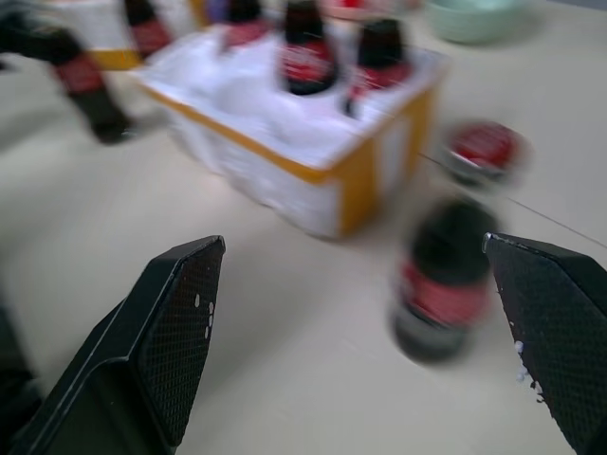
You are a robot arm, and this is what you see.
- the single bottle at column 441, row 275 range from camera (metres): 0.18
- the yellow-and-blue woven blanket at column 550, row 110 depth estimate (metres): Can't see any yellow-and-blue woven blanket.
